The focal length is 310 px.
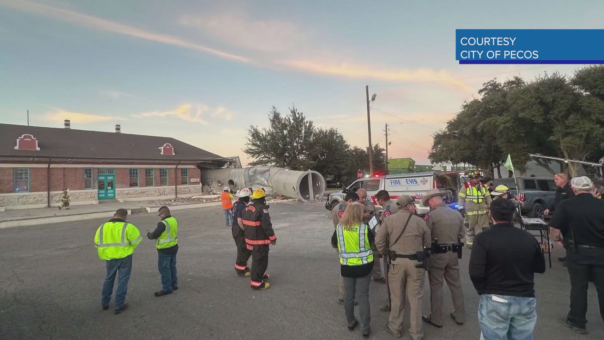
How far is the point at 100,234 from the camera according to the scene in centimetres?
472

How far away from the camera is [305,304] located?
484 cm

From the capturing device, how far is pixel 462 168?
39.8m

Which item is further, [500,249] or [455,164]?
[455,164]

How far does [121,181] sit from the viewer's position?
23984 mm

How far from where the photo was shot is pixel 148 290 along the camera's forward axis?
5.63m

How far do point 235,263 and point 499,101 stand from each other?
25229 millimetres

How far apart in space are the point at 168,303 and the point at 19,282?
12.0 ft

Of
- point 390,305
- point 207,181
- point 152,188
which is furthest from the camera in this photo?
point 207,181

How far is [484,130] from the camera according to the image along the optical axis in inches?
968

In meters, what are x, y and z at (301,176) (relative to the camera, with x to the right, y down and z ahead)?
(-0.06, 0.46, 22.33)

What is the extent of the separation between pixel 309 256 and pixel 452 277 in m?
4.06

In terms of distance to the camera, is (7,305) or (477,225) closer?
(7,305)

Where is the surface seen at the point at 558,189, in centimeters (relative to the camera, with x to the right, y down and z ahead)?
(533, 41, 649)

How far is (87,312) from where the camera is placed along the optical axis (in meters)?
4.74

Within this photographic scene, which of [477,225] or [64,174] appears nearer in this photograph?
[477,225]

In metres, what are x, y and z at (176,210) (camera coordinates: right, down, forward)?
(-7.62, 2.46, 18.98)

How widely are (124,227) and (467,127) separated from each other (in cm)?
2838

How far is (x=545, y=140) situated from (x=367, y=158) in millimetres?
24110

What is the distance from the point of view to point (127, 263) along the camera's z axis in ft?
15.9

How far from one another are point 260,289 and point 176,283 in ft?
5.10

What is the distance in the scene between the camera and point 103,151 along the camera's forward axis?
24.3 metres

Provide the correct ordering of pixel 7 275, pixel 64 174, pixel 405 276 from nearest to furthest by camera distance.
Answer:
1. pixel 405 276
2. pixel 7 275
3. pixel 64 174
